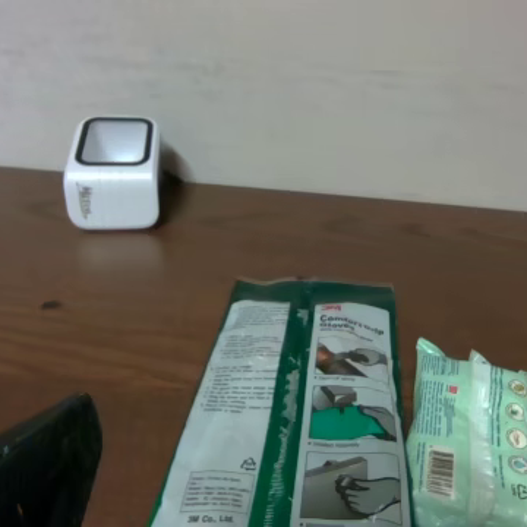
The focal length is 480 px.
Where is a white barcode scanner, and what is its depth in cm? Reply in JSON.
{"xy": [114, 173], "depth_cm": 45.8}
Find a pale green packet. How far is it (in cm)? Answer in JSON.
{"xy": [472, 431], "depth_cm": 28.4}
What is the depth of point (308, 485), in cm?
24.6
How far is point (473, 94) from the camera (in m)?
0.551
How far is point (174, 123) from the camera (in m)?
0.577
